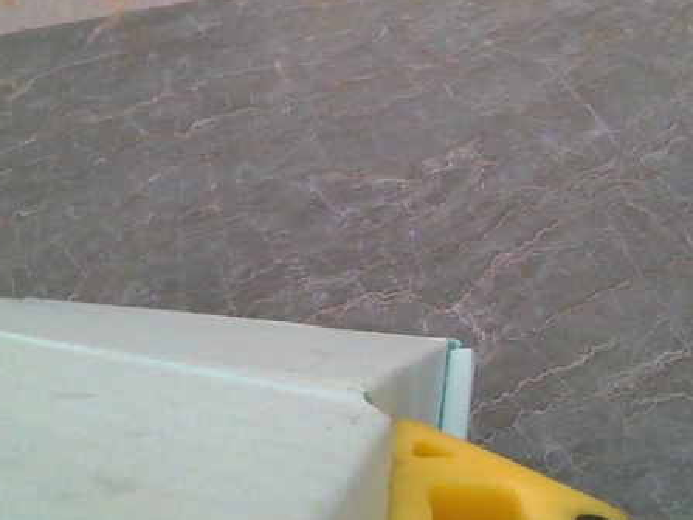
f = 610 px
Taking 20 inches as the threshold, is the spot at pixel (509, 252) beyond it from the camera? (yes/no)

No

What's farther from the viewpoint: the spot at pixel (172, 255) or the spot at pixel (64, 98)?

The spot at pixel (64, 98) is more distant.

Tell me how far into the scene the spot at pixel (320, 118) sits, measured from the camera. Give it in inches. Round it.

That's 12 inches.

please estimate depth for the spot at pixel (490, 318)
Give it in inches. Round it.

It's 9 inches away.

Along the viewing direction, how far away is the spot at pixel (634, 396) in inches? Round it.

The depth is 8 inches.

